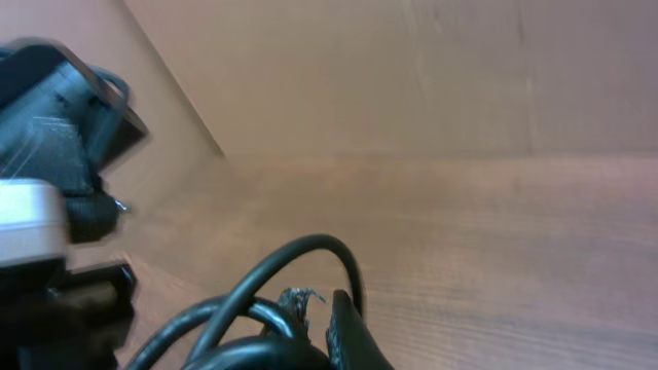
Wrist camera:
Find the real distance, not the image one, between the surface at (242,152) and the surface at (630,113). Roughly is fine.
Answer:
About 84 centimeters
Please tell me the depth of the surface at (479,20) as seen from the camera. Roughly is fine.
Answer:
About 43 centimeters
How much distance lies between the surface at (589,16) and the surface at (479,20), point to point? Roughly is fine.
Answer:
About 11 centimeters
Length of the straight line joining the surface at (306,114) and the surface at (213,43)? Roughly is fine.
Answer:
About 26 centimeters
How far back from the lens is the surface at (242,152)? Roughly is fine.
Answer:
About 98 centimeters
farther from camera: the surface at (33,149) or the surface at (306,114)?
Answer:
The surface at (306,114)
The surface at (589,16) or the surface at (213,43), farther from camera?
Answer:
The surface at (213,43)
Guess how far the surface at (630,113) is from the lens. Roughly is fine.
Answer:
About 41 centimeters
